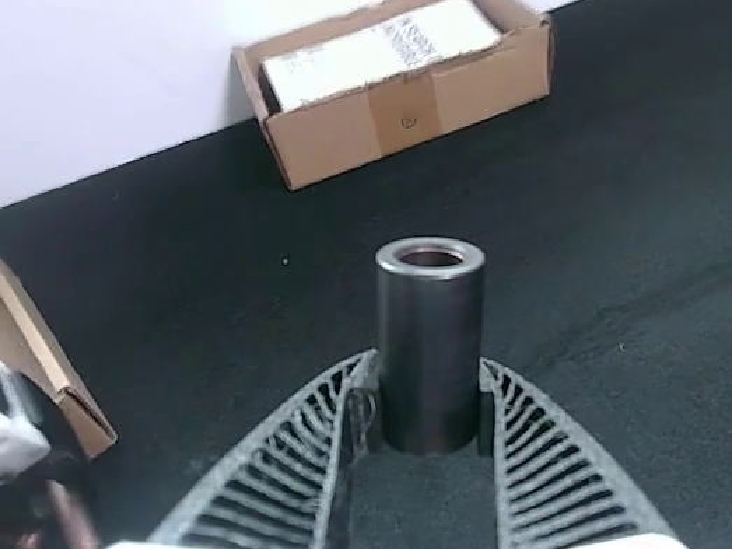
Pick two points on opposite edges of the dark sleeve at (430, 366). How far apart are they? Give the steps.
True span ≈ 4.3 cm
Opposite edges: (430, 237), (430, 454)
Span in pixels = 454 - 237 = 217 px
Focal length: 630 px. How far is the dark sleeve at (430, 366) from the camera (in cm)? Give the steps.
Distance from the camera = focal length · true span / span in pixels = 630 · 4.3 / 217 = 12.5 cm
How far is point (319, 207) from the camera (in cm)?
37.5
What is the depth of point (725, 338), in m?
0.262
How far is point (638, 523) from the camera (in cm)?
8.7
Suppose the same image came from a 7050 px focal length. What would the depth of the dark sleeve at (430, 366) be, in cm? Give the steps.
Distance from the camera = focal length · true span / span in pixels = 7050 · 4.3 / 217 = 139.7 cm
